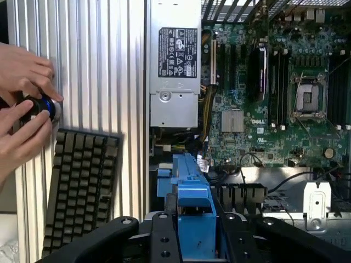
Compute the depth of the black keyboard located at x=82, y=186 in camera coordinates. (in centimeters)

43.0

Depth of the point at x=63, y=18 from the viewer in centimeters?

43.9

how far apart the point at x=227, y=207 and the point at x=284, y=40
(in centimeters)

34.0

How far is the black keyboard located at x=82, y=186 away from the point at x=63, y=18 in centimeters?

34.6

